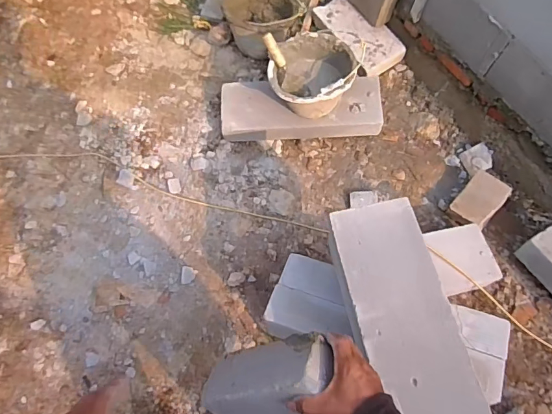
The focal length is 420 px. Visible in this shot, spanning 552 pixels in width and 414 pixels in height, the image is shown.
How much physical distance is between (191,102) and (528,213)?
133.8 cm

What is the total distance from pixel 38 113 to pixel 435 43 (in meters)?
1.566

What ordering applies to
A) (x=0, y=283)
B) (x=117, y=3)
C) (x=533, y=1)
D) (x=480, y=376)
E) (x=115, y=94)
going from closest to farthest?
(x=480, y=376) → (x=533, y=1) → (x=0, y=283) → (x=115, y=94) → (x=117, y=3)

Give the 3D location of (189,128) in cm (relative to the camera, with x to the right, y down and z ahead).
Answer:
(-33.1, -30.0, 164.6)

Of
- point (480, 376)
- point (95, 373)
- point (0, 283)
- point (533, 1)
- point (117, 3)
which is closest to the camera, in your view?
point (480, 376)

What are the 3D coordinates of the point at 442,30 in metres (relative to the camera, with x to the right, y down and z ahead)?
(0.598, -0.635, 1.492)

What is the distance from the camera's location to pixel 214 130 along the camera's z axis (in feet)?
5.339

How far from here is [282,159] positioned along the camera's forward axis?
1583mm

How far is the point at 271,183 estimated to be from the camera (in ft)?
5.050

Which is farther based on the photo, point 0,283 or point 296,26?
point 296,26

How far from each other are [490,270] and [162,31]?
63.83 inches

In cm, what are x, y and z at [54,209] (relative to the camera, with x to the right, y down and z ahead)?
(-79.6, 1.1, 156.9)

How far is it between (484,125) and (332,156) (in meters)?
0.574

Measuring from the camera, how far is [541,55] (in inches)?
48.62

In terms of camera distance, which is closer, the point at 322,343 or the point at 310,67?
the point at 322,343

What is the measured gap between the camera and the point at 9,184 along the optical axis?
63.99 inches

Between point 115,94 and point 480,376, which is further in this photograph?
point 115,94

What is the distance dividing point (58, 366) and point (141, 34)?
134.4cm

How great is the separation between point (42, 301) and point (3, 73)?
104.4 cm

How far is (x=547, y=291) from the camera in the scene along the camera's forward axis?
4.363 feet

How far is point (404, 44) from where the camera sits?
1.667m

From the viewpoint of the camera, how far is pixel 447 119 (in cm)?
161.3

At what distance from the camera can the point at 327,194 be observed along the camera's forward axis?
1.531 metres
